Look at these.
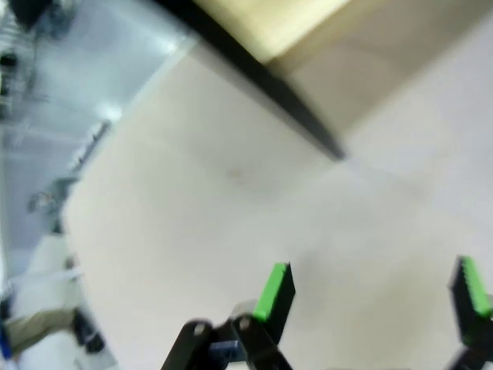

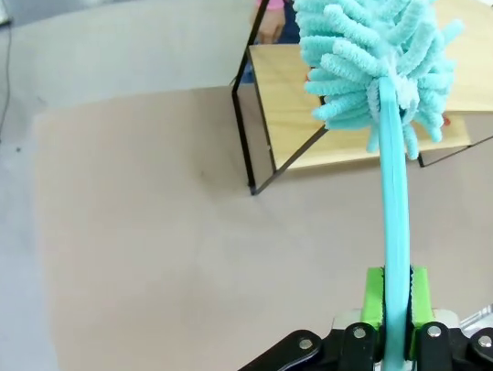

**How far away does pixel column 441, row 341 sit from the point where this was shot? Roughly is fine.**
0.09m

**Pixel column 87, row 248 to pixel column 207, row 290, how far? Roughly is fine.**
0.22m

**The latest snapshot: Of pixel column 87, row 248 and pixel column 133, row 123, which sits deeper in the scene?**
pixel column 133, row 123

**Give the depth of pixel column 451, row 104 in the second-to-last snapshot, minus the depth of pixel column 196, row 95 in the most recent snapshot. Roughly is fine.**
-0.44m

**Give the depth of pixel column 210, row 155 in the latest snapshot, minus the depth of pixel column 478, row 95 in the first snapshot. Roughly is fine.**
0.43m

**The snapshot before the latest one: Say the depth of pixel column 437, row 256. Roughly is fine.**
0.19m

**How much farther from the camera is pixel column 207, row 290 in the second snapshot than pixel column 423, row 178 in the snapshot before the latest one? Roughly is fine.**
0.35m

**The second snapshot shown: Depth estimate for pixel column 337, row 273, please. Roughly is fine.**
0.66m

